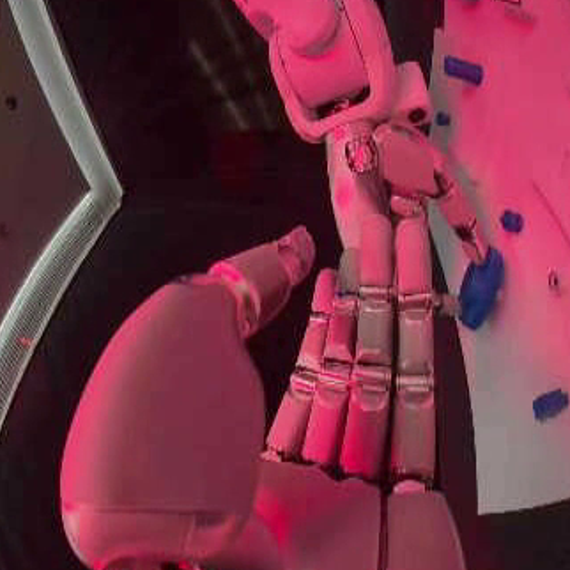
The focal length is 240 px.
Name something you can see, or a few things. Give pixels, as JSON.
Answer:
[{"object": "white task board", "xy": [553, 409]}, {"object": "blue gear", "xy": [482, 291]}]

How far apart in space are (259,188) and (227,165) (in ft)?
1.137

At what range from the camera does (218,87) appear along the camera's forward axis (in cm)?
109.1

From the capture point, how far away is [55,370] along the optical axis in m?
0.831

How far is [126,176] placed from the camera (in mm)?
1586

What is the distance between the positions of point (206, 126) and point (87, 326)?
1106 millimetres

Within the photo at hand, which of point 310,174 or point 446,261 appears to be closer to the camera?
point 446,261

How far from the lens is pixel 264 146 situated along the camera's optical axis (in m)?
1.231

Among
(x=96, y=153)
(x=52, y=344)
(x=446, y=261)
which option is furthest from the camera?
(x=96, y=153)

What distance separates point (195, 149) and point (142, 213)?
48.6 centimetres

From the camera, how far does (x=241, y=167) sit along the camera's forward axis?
132.4 centimetres

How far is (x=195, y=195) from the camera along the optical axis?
128.1cm

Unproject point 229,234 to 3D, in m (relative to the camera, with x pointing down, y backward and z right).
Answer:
(-0.181, -1.026, -0.241)

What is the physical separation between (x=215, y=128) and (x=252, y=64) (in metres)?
0.376

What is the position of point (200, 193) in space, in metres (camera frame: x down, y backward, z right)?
(-0.427, -1.277, -0.467)

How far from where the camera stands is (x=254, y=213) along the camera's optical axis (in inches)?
41.73

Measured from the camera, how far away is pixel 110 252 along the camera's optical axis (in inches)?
49.13

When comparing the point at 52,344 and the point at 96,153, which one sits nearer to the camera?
the point at 52,344
